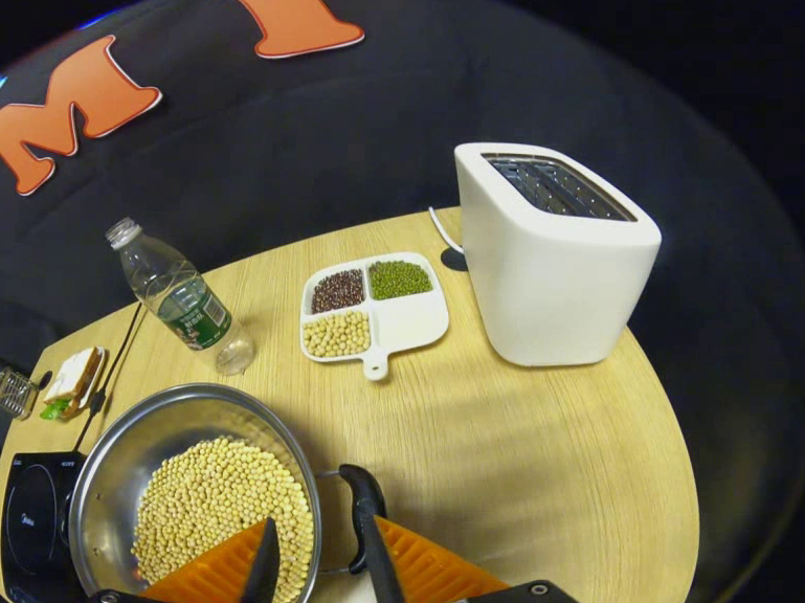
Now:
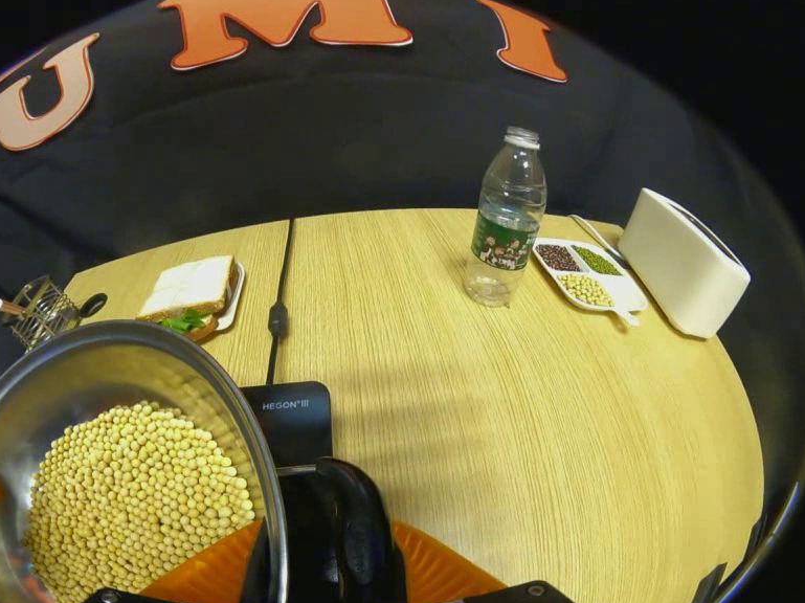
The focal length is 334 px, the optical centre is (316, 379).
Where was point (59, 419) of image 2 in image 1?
[156, 456]
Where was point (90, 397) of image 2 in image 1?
[179, 438]
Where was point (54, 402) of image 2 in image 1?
[152, 445]
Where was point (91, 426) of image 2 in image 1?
[183, 458]
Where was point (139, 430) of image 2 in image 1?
[221, 457]
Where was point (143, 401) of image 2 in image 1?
[221, 436]
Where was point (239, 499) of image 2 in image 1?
[297, 498]
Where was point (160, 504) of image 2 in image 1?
[242, 508]
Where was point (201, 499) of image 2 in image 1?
[271, 501]
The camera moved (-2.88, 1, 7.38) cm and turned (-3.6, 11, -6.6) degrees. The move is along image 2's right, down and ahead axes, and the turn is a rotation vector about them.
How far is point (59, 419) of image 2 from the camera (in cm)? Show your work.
Same point in image 1: (156, 456)
Lens distortion: too large to triangulate
Depth ≈ 20.6 cm
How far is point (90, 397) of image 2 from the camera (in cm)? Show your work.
Same point in image 1: (179, 438)
Lens distortion: too large to triangulate
Depth ≈ 20.8 cm
